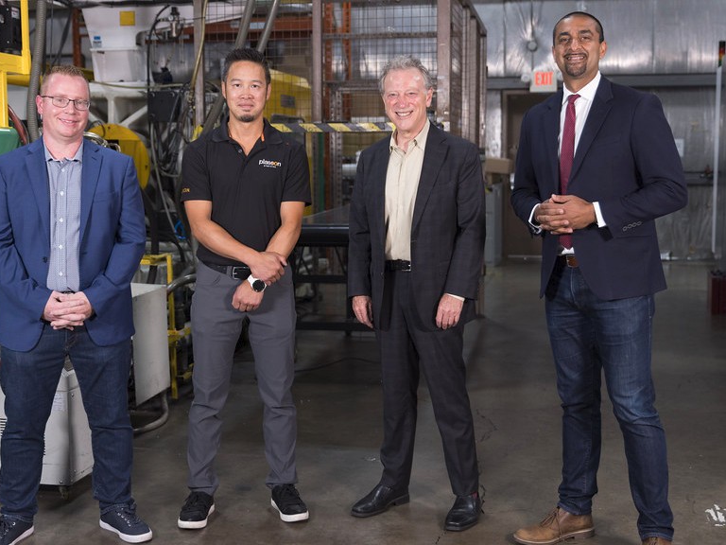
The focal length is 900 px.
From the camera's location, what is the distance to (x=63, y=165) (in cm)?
280

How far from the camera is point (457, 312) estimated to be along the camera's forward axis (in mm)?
2903

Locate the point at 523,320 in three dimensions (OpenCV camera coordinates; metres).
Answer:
(1.27, 0.38, 7.19)

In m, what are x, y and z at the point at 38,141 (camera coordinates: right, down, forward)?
(-1.01, -0.41, 2.80)

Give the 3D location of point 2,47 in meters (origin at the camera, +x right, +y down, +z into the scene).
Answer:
(-1.55, -0.96, 3.87)

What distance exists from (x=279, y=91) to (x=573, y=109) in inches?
158

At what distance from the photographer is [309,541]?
9.93ft

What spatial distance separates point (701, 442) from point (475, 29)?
13.0 ft

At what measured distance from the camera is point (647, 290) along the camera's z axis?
104 inches

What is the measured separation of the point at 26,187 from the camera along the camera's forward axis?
2735 mm

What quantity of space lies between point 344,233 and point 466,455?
1.81 metres

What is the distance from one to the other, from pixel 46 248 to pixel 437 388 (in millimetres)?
1322

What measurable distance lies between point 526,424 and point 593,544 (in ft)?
4.62

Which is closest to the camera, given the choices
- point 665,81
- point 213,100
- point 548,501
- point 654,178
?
point 654,178

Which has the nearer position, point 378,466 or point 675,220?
point 378,466

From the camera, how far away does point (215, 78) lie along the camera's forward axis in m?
6.44

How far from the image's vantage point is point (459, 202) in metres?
2.93

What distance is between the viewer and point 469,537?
304cm

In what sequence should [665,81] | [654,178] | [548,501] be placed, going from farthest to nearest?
[665,81]
[548,501]
[654,178]

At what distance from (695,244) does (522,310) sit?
4.54 m

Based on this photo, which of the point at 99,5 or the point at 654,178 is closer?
the point at 654,178

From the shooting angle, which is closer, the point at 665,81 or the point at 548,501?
the point at 548,501

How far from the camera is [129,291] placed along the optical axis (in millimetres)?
2946
